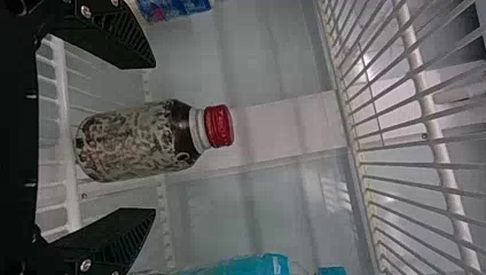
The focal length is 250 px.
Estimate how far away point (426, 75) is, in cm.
33.8
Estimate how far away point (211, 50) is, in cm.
39.8
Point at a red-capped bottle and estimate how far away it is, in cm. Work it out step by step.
Pixel: (147, 140)
Opposite edges: (75, 153), (232, 124)
Size in the image = sqrt((232 - 75)^2 + (153 - 124)^2) = 160 px
True size ≈ 13.1 cm
Depth = focal length * true size / size in the image = 250 * 13.1 / 160 = 20.5 cm
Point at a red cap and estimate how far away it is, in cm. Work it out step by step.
Pixel: (218, 123)
Opposite edges: (216, 106), (221, 146)
Size in the image = sqrt((221 - 216)^2 + (146 - 106)^2) = 40 px
True size ≈ 3.4 cm
Depth = focal length * true size / size in the image = 250 * 3.4 / 40 = 21.2 cm
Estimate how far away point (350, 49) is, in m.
0.290
